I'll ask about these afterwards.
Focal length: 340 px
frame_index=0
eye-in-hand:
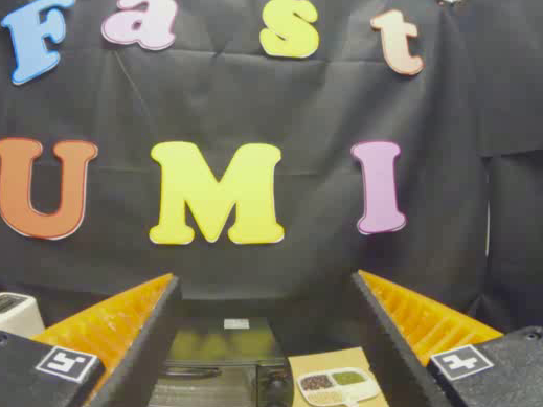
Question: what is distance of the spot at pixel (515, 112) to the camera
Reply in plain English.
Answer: The z-distance from the camera to the spot at pixel (515, 112) is 83.8 cm.

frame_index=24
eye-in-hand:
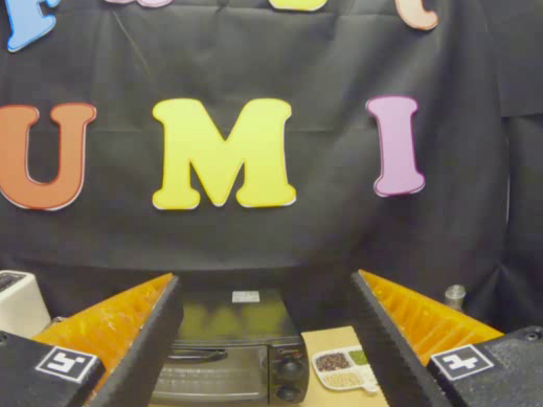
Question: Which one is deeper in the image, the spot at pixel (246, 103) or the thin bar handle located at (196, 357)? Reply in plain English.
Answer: Ranking the thin bar handle located at (196, 357) and the spot at pixel (246, 103) by depth, the farther comes out as the spot at pixel (246, 103).

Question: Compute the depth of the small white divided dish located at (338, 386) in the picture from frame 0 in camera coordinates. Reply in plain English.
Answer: Seen from the camera, the small white divided dish located at (338, 386) in the picture from frame 0 lies at a depth of 64.3 cm.

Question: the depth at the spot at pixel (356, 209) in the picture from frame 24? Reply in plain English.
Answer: The image puts the spot at pixel (356, 209) in the picture from frame 24 at a depth of 84.7 cm.

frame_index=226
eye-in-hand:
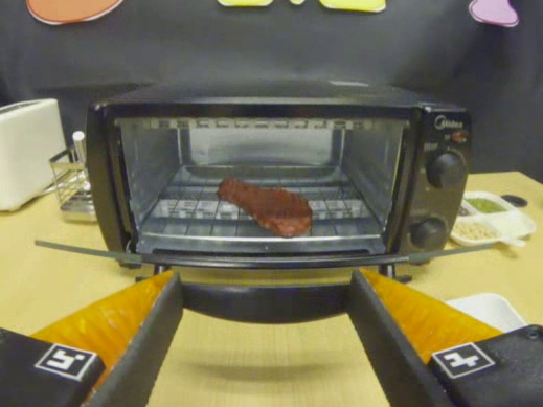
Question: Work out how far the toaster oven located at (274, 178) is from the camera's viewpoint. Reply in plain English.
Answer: The image puts the toaster oven located at (274, 178) at a depth of 50.5 cm.

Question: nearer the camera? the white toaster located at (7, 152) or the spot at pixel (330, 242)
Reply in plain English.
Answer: Between the spot at pixel (330, 242) and the white toaster located at (7, 152), the nearer to the camera turns out to be the spot at pixel (330, 242).

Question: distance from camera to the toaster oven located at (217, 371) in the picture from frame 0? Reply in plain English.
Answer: In camera coordinates, the toaster oven located at (217, 371) in the picture from frame 0 has a depth of 45.3 cm.

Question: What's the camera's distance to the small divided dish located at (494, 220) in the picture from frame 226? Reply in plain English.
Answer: The camera sees the small divided dish located at (494, 220) in the picture from frame 226 at a depth of 41.9 cm.

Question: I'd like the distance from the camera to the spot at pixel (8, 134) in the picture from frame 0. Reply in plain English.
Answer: From the lens, the spot at pixel (8, 134) in the picture from frame 0 is about 72.4 cm away.

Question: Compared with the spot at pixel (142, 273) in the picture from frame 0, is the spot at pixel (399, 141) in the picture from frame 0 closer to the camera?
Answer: no

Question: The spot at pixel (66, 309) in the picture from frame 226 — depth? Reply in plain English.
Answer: The spot at pixel (66, 309) in the picture from frame 226 appears at a camera distance of 27.2 cm.

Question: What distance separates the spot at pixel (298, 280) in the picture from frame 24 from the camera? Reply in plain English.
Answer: Measured from the camera, the spot at pixel (298, 280) in the picture from frame 24 is 83.9 cm away.

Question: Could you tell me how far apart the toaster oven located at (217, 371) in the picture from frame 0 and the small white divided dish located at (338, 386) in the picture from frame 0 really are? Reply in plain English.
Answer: The distance separating the toaster oven located at (217, 371) in the picture from frame 0 and the small white divided dish located at (338, 386) in the picture from frame 0 is roughly 34.9 cm.

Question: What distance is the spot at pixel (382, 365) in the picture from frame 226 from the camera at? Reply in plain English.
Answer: The scene depth at the spot at pixel (382, 365) in the picture from frame 226 is 10.2 cm.

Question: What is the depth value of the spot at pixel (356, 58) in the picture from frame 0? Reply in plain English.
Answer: Looking through the camera, the spot at pixel (356, 58) in the picture from frame 0 is about 95.2 cm away.

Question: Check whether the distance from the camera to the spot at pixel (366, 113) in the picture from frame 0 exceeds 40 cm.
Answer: yes

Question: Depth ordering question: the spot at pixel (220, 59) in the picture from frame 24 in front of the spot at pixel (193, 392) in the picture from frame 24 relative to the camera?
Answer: no

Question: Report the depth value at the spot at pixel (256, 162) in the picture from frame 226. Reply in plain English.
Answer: Looking through the camera, the spot at pixel (256, 162) in the picture from frame 226 is about 52.7 cm away.

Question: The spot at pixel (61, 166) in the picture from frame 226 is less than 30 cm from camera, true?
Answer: no

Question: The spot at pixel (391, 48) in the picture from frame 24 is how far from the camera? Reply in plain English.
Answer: The estimated depth of the spot at pixel (391, 48) in the picture from frame 24 from the camera is 82.7 cm.

